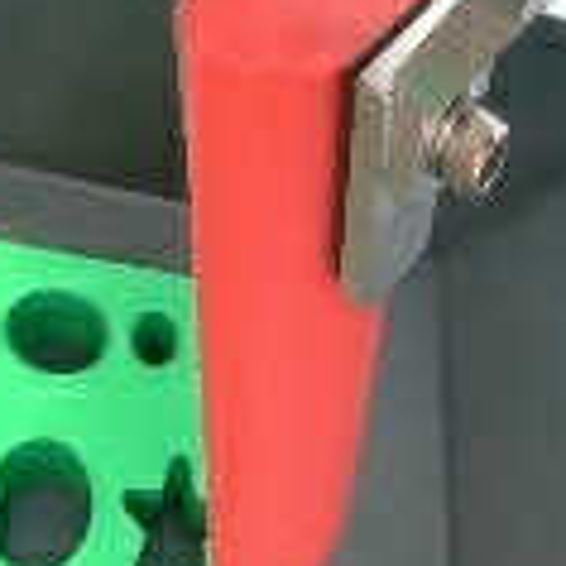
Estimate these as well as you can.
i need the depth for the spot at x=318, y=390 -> 16.6 centimetres
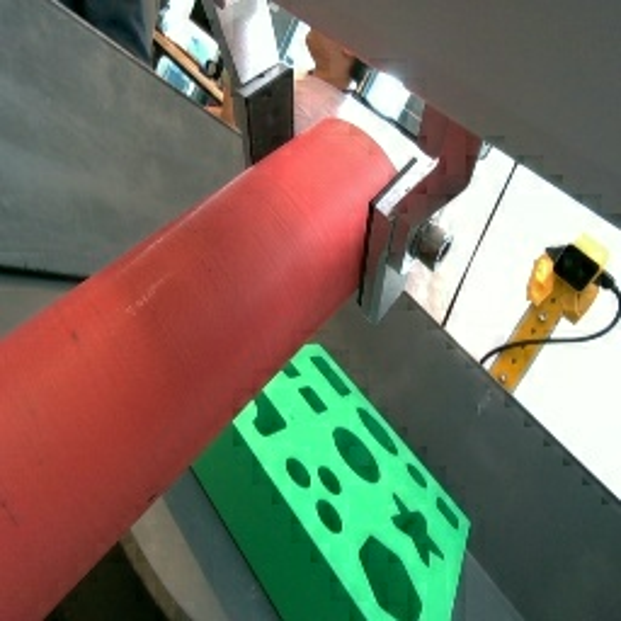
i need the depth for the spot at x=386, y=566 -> 28.3 centimetres
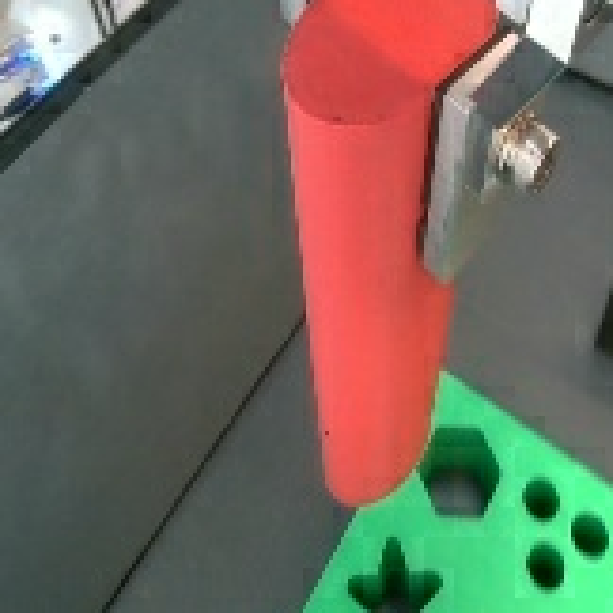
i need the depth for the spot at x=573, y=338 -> 46.2 centimetres
